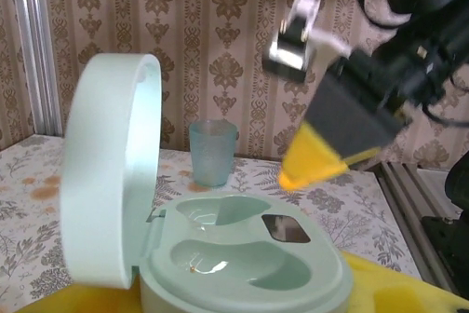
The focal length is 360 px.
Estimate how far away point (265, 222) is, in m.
0.079
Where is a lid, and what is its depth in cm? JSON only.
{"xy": [111, 152], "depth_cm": 5.2}
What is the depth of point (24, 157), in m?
0.664
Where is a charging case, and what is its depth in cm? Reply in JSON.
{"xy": [225, 301], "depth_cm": 5.2}
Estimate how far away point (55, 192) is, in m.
0.558
